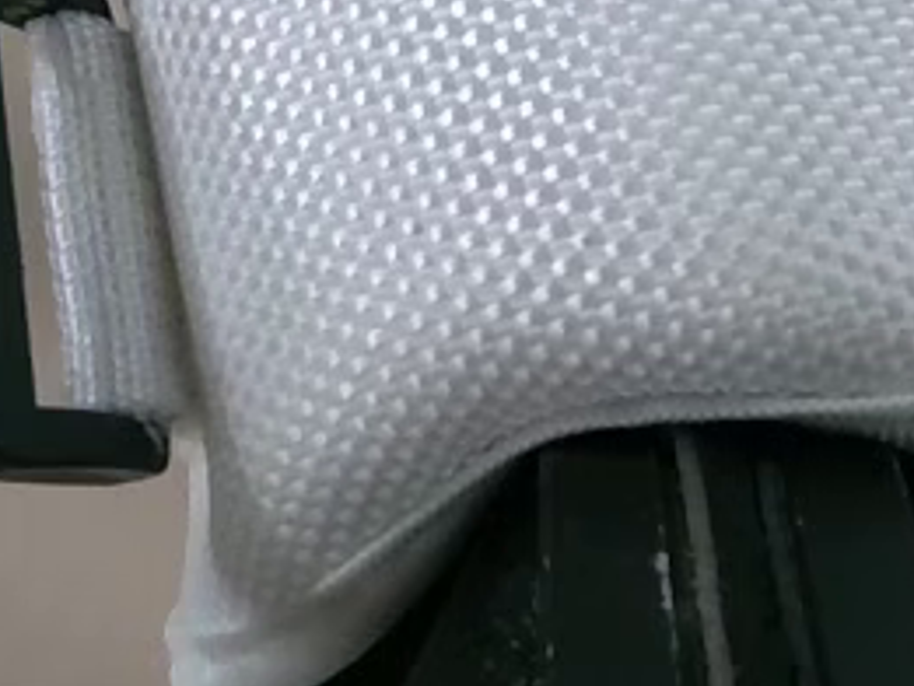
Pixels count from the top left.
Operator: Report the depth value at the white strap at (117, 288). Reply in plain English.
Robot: The estimated depth of the white strap at (117, 288) from the camera is 0.075 m.
